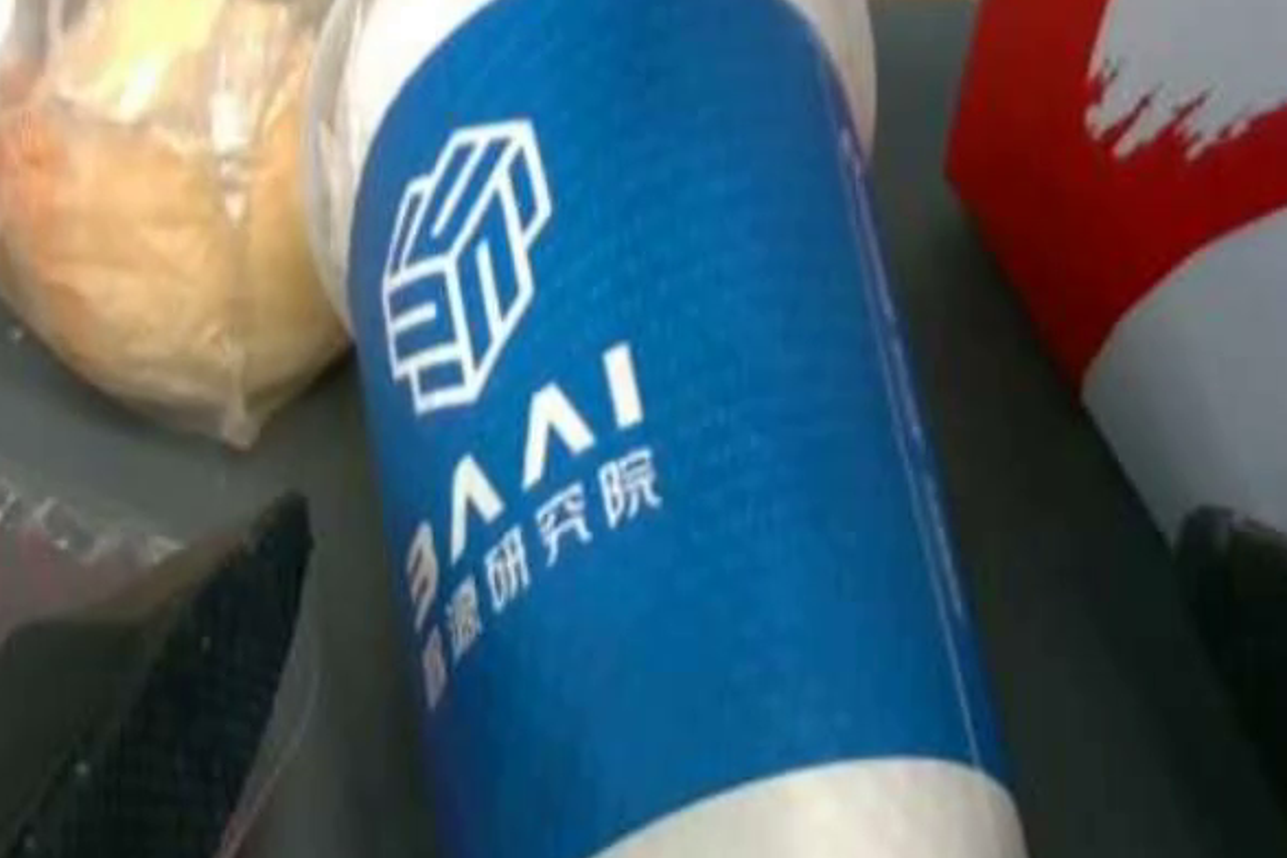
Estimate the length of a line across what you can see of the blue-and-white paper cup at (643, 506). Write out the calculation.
Actual span ~ 6.1 cm
Endpoints: (393, 555), (928, 451)
Span in the image = sqrt((928 - 393)**2 + (555 - 451)**2) = 545 px
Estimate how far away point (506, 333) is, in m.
0.115
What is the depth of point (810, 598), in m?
0.098
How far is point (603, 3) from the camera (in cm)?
12.6
